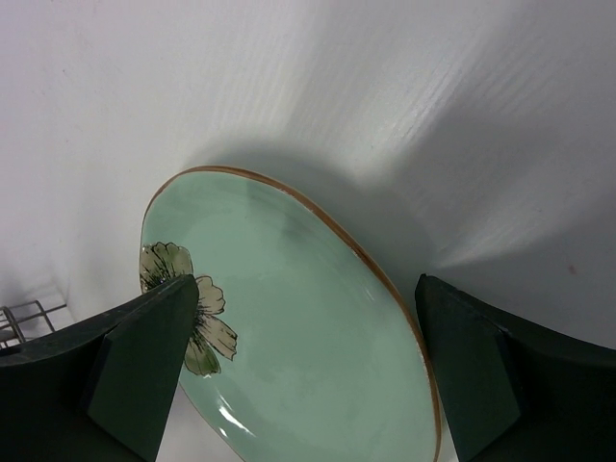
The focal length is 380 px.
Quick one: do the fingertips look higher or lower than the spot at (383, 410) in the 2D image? Higher
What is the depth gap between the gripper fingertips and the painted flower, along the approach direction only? 49 millimetres
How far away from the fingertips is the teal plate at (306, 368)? 66 millimetres
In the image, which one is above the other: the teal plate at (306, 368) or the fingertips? The fingertips
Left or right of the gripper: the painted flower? Left
